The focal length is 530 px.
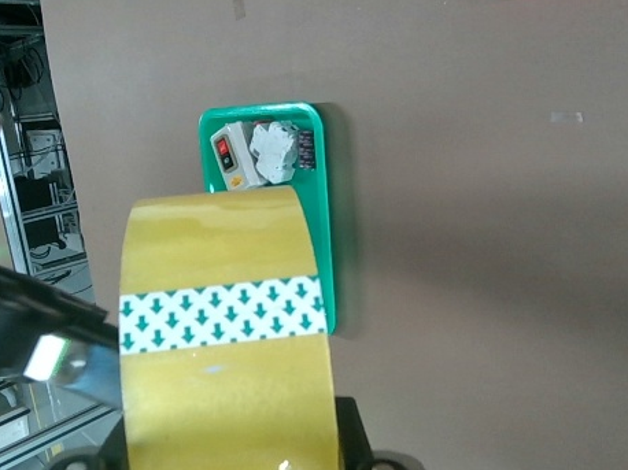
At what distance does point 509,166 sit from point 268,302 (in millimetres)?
478

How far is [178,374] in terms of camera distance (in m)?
0.132

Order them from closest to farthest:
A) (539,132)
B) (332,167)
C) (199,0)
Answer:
(539,132) < (332,167) < (199,0)

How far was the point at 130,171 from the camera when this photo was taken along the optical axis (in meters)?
1.076

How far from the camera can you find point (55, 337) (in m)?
0.196

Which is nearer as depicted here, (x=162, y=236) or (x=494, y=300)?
(x=162, y=236)

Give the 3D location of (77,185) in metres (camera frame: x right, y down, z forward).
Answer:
(-0.580, -0.121, 1.267)

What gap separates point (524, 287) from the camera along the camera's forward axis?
0.578 metres

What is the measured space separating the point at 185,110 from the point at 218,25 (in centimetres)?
16.8

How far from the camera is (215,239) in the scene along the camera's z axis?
148 millimetres

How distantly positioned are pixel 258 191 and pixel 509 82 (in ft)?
1.464

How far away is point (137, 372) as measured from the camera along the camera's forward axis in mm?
131

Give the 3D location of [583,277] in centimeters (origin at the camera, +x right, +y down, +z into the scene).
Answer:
(26.5, 4.2, 53.6)

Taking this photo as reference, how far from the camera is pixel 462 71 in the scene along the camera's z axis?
0.564 m

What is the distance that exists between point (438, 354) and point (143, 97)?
69.8 centimetres

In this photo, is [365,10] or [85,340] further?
[365,10]

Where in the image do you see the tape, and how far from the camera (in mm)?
[226,380], 133 mm

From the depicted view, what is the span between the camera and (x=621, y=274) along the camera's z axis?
512 mm
